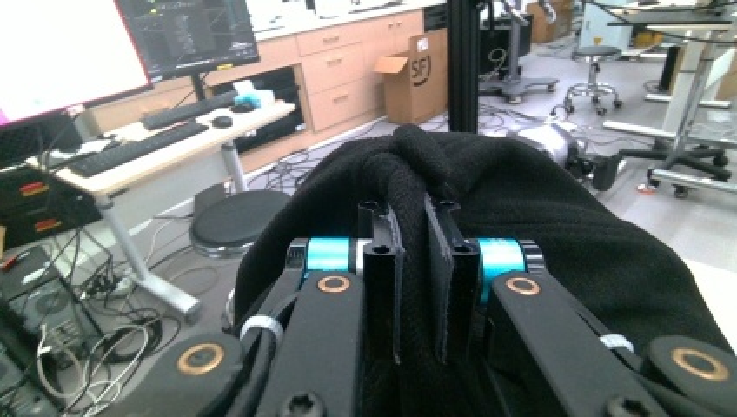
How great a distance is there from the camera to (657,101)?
2.891m

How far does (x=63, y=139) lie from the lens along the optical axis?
1300 millimetres

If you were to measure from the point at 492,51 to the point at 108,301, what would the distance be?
3509 mm

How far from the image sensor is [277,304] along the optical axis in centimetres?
7.2

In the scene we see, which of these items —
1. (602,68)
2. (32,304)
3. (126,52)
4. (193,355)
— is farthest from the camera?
(602,68)

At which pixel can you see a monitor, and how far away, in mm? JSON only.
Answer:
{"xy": [70, 44], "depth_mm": 1175}

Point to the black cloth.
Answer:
(522, 216)

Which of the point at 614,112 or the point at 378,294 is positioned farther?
the point at 614,112

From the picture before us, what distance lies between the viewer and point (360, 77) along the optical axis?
2.924 m

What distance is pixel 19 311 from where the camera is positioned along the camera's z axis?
3.752 ft

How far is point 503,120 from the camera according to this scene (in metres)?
2.892

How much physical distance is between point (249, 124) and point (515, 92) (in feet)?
8.564

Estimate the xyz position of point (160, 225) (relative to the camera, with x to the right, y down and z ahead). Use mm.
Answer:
(-1146, 91, 2070)

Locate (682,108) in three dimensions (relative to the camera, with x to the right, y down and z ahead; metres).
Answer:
(1.804, -0.575, 2.153)

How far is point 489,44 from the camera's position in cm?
349.8

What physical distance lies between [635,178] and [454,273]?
2.334m

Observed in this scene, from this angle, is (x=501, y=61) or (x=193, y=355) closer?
(x=193, y=355)

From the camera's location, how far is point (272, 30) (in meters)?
2.434

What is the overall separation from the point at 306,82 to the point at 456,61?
1.554 metres
